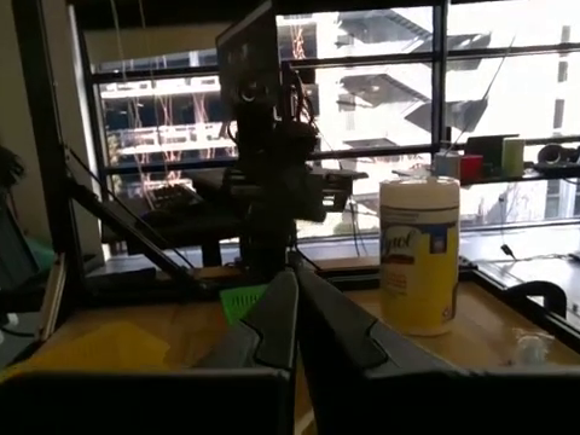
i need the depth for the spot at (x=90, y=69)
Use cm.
I'd say 305 centimeters.
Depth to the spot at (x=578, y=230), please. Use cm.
356 centimeters from the camera.
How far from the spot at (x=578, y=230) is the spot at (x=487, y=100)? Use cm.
approx 138 centimeters
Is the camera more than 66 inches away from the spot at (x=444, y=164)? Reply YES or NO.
YES.
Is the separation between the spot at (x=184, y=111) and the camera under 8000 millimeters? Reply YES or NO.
YES.
